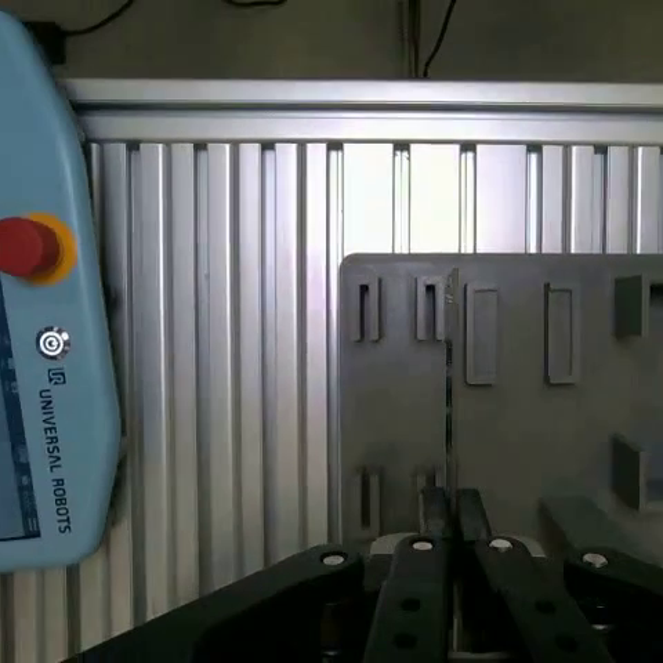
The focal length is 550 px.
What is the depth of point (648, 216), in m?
0.33
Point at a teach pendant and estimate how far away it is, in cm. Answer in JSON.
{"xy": [37, 413], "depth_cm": 28.7}
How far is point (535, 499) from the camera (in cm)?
32.0
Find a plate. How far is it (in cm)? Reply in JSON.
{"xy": [547, 413], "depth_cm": 31.9}
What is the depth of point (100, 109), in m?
0.32
